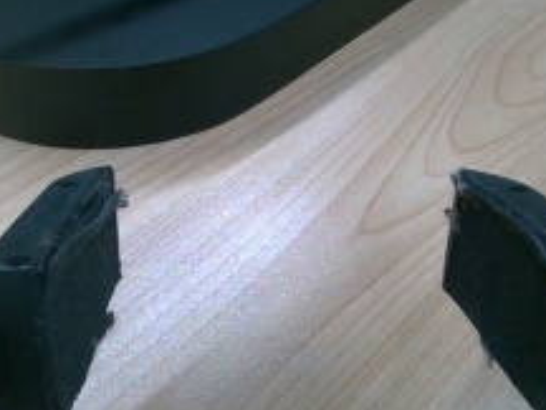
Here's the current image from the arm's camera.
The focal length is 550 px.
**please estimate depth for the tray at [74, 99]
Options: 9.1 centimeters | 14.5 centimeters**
14.5 centimeters

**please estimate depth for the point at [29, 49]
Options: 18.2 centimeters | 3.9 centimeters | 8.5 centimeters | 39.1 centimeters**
18.2 centimeters

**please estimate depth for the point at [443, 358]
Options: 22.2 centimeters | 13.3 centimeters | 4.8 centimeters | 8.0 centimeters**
13.3 centimeters

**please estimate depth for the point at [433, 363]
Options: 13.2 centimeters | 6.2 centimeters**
13.2 centimeters

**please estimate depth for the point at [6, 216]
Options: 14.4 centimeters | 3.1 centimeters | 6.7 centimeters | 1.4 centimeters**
14.4 centimeters

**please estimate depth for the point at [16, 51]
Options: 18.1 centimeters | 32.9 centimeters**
18.1 centimeters

